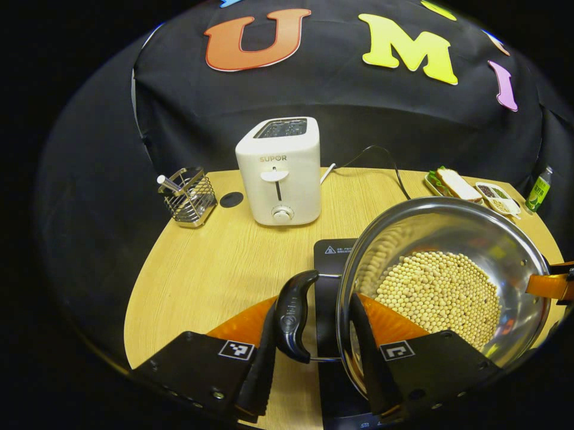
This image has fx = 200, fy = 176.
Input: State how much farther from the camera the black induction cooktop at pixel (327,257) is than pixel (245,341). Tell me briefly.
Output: About 0.132 m.
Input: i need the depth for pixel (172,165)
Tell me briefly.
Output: 0.532 m.
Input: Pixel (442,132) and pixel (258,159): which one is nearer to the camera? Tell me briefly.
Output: It's pixel (258,159).
